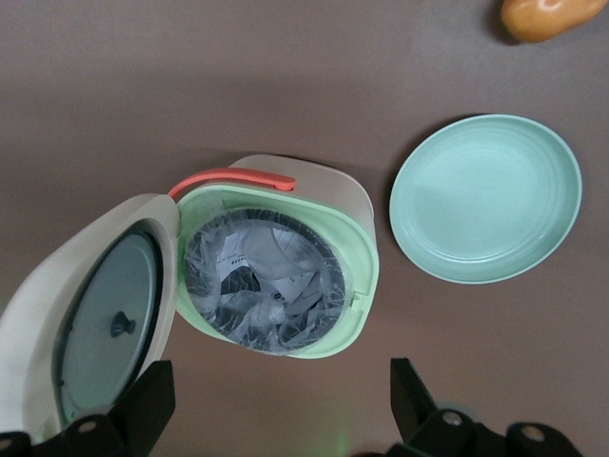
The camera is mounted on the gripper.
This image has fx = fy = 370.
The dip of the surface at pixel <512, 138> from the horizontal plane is 14°.
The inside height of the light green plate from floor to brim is 2 centimetres.
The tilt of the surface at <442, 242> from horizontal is 7°.
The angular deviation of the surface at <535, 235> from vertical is 65°.
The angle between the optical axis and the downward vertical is 26°.
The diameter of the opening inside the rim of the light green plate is 19 centimetres.
